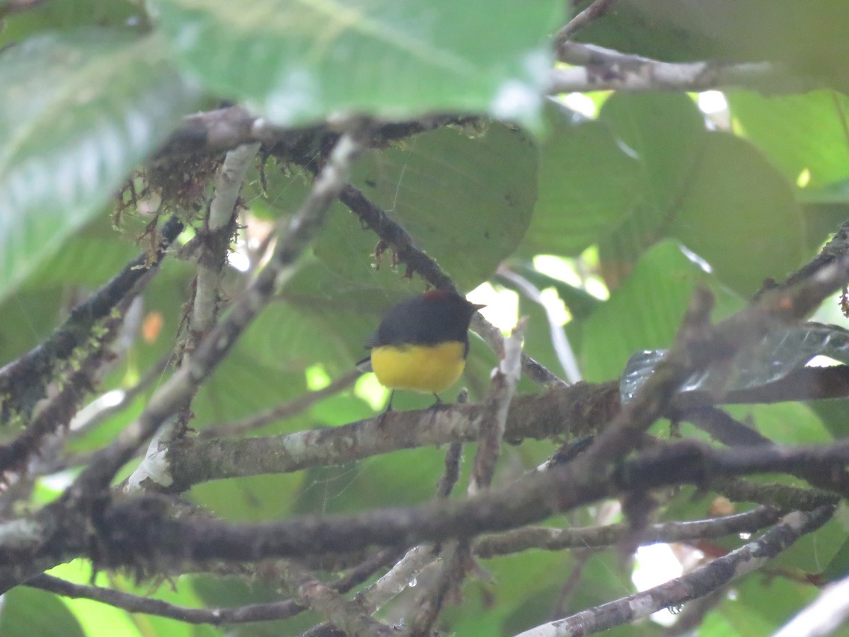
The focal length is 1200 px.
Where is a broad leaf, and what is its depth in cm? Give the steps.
Pixel: (581, 186)
Endpoints: (564, 254), (596, 122)
Span in pixels = √((596 - 564)² + (254 - 122)²) = 136 px
True span ≈ 7.5 cm
Depth = focal length · true span / span in pixels = 1200 · 7.5 / 136 = 66.2 cm
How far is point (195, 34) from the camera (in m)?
0.348
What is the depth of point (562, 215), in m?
0.676
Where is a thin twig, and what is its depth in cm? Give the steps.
Pixel: (281, 408)
Endpoints: (201, 437), (361, 374)
Span in pixels = √((361 - 201)² + (437 - 374)²) = 172 px
True span ≈ 10.3 cm
Depth = focal length · true span / span in pixels = 1200 · 10.3 / 172 = 71.9 cm
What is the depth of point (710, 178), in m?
0.659
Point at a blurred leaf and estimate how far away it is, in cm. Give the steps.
Pixel: (427, 204)
Endpoints: (254, 204), (534, 181)
Span in pixels = √((534 - 254)² + (204 - 181)²) = 281 px
True span ≈ 13.8 cm
Depth = focal length · true span / span in pixels = 1200 · 13.8 / 281 = 58.9 cm
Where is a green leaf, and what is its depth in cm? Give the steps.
Pixel: (703, 194)
Endpoints: (604, 106), (789, 271)
Span in pixels = √((789 - 604)² + (271 - 106)²) = 248 px
True span ≈ 13.7 cm
Depth = focal length · true span / span in pixels = 1200 · 13.7 / 248 = 66.3 cm
